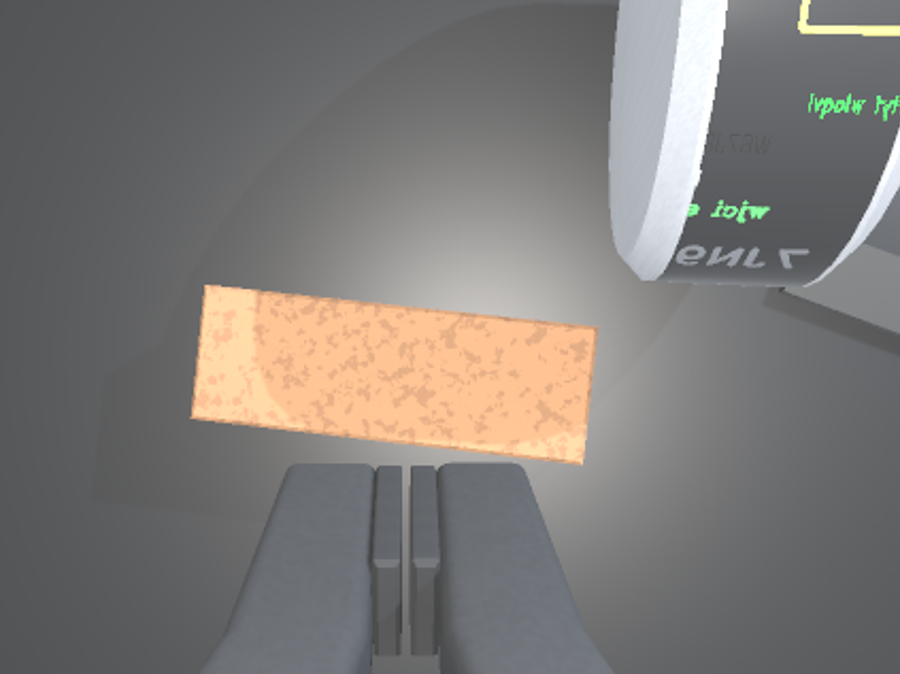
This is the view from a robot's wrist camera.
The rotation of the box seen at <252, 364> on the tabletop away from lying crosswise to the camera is 6 degrees.
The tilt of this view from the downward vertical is 4 degrees.
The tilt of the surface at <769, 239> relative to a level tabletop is 63 degrees.
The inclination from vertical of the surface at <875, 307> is 90 degrees.
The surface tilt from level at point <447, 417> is 0 degrees.
